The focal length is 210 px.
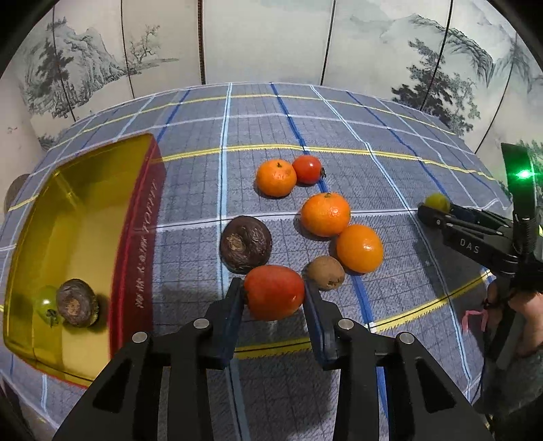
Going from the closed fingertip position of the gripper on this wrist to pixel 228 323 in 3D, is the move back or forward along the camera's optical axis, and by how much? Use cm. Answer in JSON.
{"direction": "back", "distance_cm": 5.3}

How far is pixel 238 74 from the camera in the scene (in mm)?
666

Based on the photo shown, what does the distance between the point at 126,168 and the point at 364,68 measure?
0.929 m

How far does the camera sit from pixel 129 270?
110 mm

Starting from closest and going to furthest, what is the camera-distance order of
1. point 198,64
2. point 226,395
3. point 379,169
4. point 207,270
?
point 226,395 < point 207,270 < point 379,169 < point 198,64

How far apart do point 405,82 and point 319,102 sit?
660 mm

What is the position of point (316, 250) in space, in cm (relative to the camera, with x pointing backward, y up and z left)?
(-17.0, -1.7, -3.7)

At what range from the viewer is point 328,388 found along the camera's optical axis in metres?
0.107

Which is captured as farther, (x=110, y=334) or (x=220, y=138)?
(x=220, y=138)

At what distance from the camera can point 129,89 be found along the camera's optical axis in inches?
28.63

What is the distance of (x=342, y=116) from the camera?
34.1 cm

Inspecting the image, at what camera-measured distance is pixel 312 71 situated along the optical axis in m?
0.677

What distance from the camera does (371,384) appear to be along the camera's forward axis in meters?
0.043

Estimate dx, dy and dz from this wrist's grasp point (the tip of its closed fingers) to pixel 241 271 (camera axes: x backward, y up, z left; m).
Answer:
(-0.017, 0.004, 0.022)

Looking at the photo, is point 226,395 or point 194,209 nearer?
point 226,395

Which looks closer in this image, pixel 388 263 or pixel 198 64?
pixel 388 263

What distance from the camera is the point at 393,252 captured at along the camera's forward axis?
0.568 ft

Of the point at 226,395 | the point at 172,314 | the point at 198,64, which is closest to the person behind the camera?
the point at 226,395

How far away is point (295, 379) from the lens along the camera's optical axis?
0.111 metres

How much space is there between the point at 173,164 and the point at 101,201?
10.3 cm

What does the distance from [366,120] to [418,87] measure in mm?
679

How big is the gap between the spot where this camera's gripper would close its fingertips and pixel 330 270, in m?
0.041

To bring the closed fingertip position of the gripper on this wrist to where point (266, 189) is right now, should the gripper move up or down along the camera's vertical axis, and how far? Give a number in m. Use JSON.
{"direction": "up", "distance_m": 0.072}

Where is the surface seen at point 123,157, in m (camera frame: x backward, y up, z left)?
(-0.193, 0.087, 0.178)

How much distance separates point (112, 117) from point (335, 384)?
2.044 ft

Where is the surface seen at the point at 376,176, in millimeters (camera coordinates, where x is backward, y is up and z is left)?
(-237, 68, -134)

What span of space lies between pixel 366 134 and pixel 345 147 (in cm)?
8.0
